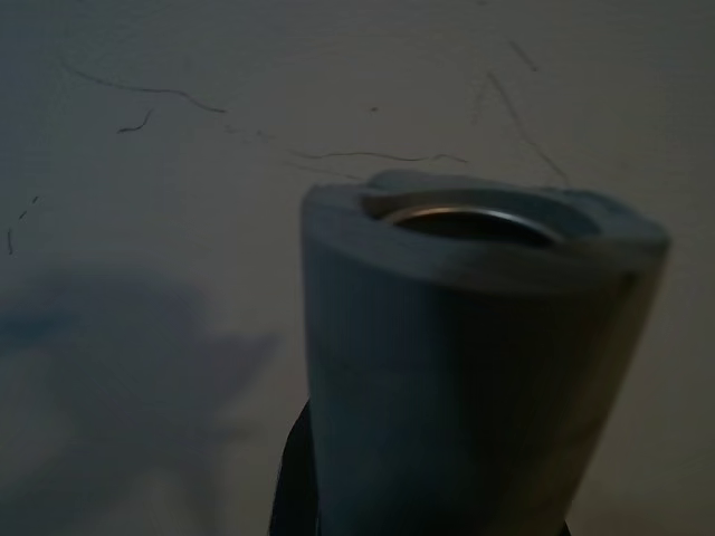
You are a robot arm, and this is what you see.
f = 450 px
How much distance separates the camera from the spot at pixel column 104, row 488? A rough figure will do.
roughly 11 inches
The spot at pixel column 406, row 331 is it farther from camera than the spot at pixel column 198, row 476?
no
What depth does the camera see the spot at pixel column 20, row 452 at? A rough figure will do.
roughly 11 inches
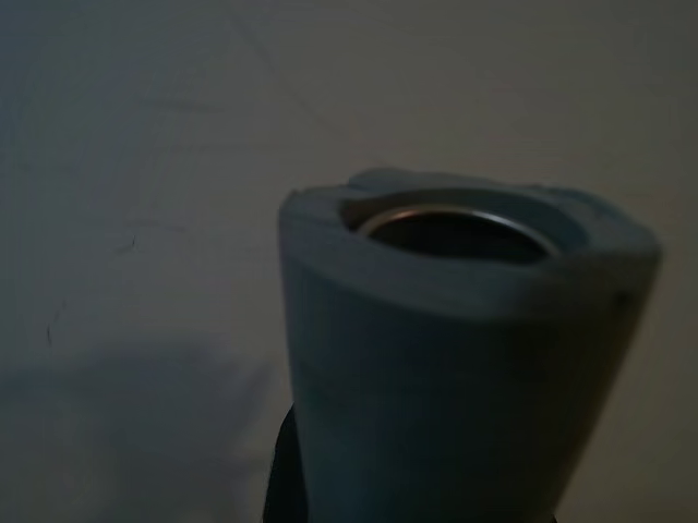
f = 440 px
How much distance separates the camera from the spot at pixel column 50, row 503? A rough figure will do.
roughly 13 inches
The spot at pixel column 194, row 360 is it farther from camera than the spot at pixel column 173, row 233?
yes
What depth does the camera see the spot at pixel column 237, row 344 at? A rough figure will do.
roughly 10 inches
